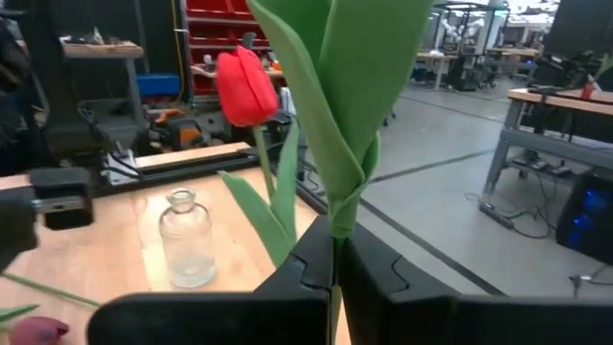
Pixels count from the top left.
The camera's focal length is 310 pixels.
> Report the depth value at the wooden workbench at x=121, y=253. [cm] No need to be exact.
~46 centimetres.
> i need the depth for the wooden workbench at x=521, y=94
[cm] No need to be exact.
~211 centimetres.
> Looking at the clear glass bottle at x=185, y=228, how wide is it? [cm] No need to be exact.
~6 centimetres.
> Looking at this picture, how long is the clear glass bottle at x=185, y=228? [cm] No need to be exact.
~13 centimetres.
